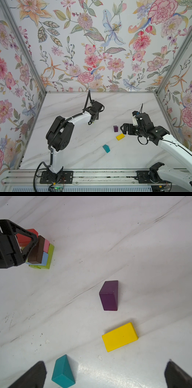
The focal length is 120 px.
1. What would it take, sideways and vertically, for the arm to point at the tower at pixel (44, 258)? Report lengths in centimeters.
14.3 cm to the left and 3.2 cm up.
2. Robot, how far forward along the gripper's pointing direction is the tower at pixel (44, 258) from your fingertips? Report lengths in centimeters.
Looks like 25.2 cm.
